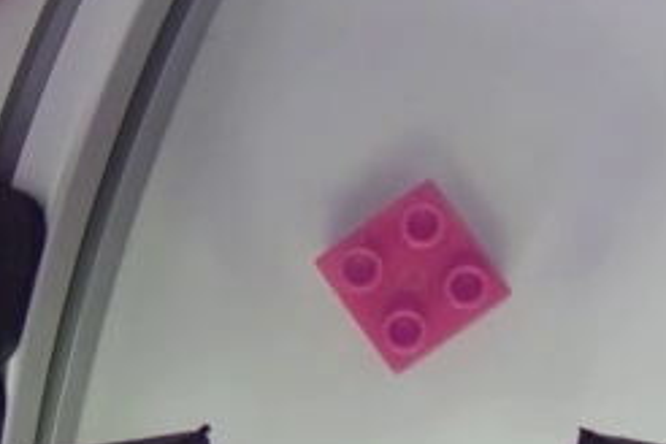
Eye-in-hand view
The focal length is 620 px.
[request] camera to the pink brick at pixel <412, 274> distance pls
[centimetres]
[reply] 13.5
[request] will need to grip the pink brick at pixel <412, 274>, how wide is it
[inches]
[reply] 1.2
